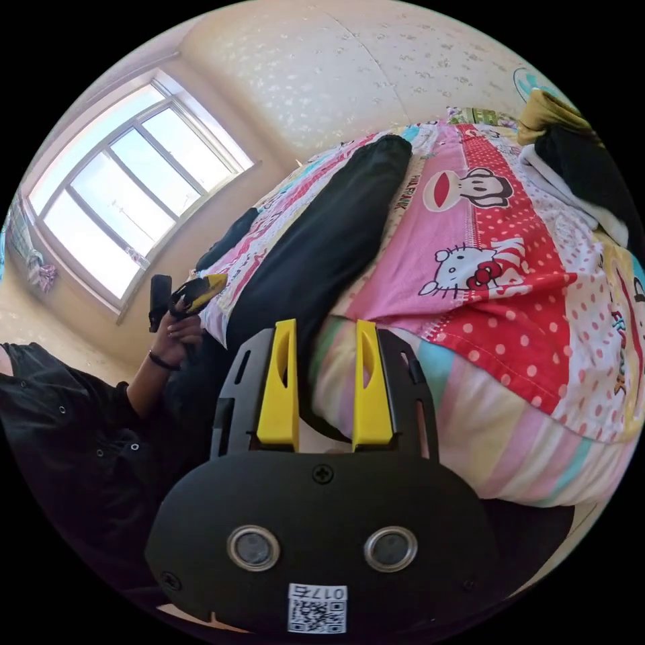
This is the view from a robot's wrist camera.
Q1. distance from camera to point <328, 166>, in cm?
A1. ~75.0 cm

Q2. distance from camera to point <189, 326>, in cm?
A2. ~29.0 cm

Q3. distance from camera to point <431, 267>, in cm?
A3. ~15.8 cm

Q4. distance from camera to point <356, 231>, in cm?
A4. ~23.2 cm

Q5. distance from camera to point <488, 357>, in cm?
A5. ~9.4 cm

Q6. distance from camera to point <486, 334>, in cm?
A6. ~10.1 cm

